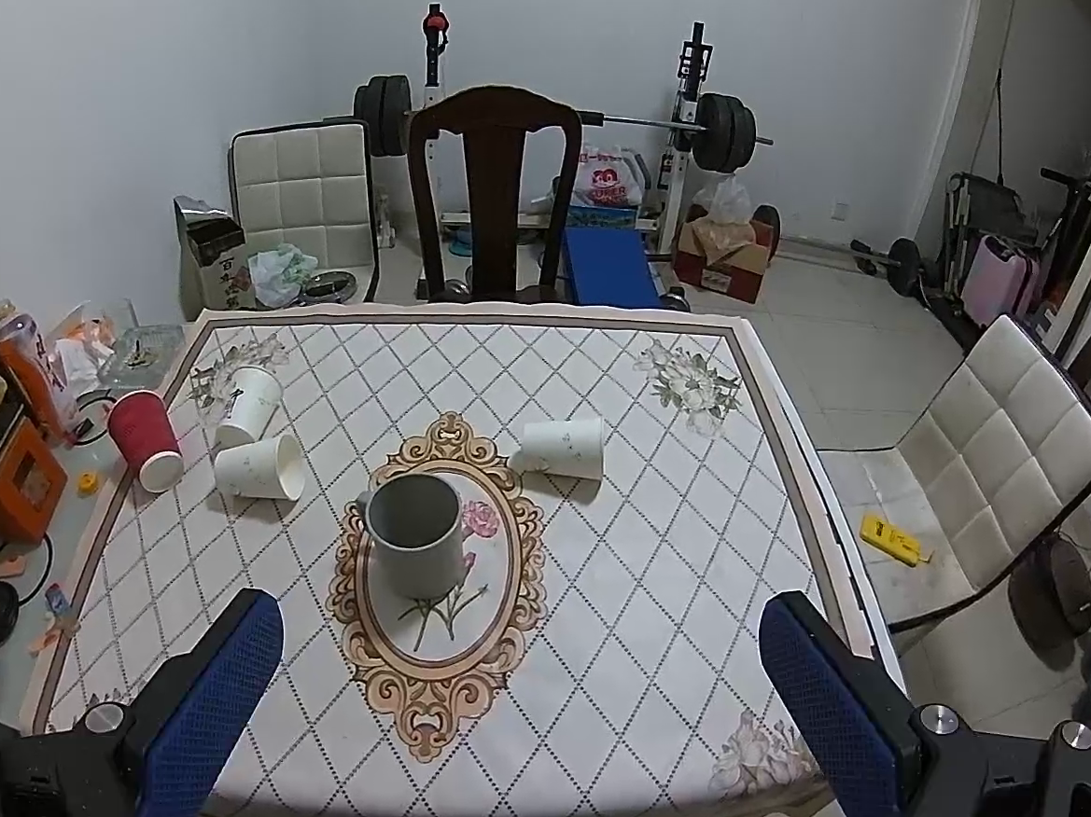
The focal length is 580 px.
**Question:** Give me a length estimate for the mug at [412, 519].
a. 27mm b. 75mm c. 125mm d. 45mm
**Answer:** c.

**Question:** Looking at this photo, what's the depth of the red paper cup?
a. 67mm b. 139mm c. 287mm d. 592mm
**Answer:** d.

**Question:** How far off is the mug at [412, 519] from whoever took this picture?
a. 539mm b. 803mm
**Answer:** a.

